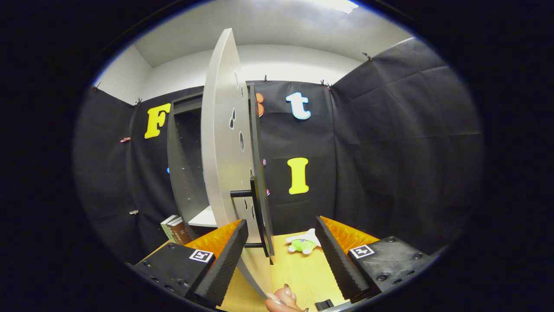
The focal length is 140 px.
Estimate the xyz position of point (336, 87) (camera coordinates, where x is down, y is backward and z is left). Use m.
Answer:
(-0.802, -1.091, -0.523)

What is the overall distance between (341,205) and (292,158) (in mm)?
656

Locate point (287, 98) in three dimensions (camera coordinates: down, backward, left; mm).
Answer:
(-615, -1099, -61)

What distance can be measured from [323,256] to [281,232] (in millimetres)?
619

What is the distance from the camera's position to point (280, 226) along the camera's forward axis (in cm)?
112.1

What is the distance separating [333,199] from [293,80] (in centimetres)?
133.0

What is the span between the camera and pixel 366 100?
775 mm

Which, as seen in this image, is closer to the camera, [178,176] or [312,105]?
[178,176]

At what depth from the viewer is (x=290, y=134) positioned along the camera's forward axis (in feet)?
3.646

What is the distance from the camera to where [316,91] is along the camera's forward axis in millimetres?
1162

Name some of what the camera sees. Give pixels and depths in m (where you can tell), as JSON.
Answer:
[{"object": "open cabinet", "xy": [186, 151], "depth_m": 0.598}, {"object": "small green-and-white plush toy", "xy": [304, 243], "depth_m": 0.634}, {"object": "wooden table", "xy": [298, 273]}]

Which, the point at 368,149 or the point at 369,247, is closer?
the point at 369,247

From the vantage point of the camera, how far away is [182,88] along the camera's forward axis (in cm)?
93.0

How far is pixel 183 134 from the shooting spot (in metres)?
0.572

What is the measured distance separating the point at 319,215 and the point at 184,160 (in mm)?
1159

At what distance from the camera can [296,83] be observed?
1.128 metres

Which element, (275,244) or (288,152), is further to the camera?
(288,152)

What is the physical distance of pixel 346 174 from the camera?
111.3 cm
